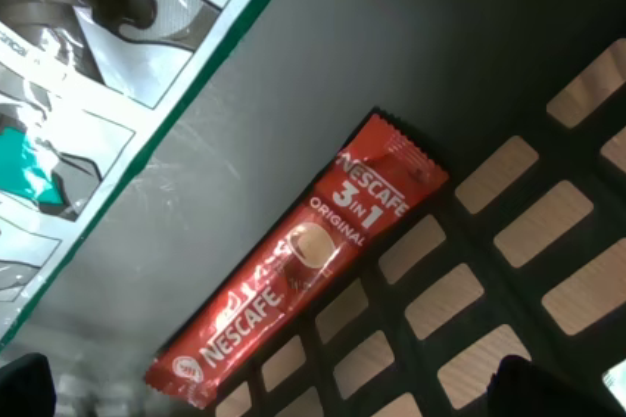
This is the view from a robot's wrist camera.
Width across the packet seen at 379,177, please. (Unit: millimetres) 31
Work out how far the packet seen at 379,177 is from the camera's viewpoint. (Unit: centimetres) 16.4
